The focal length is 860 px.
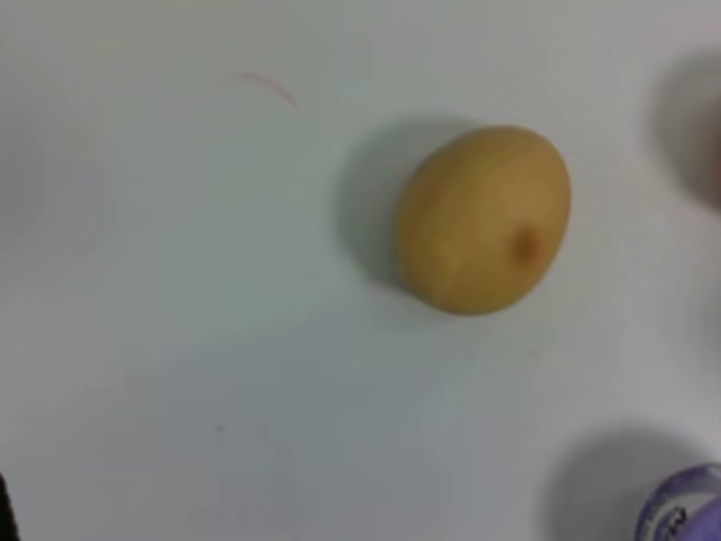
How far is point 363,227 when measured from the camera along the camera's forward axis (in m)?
0.366

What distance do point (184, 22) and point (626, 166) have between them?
0.643ft

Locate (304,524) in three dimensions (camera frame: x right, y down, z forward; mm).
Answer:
(-23, 106, 363)

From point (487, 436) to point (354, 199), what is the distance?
0.373ft

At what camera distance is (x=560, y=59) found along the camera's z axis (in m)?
0.365

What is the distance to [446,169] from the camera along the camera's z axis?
325mm

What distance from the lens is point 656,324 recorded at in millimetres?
362

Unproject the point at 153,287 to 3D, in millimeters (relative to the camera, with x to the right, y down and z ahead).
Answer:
(-88, 7, 367)

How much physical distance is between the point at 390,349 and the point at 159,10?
17.5 centimetres

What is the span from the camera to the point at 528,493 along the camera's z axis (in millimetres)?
361

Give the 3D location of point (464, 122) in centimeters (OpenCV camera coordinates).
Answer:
(4.4, -6.3, 36.5)

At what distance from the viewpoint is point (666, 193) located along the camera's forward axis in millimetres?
363

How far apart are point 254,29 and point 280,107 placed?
3.5 centimetres

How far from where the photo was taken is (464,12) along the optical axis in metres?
0.367

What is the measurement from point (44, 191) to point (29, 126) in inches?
1.14

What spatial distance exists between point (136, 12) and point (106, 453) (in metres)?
0.187

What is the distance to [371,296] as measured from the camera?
1.197 feet

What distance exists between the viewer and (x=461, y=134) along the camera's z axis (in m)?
0.342
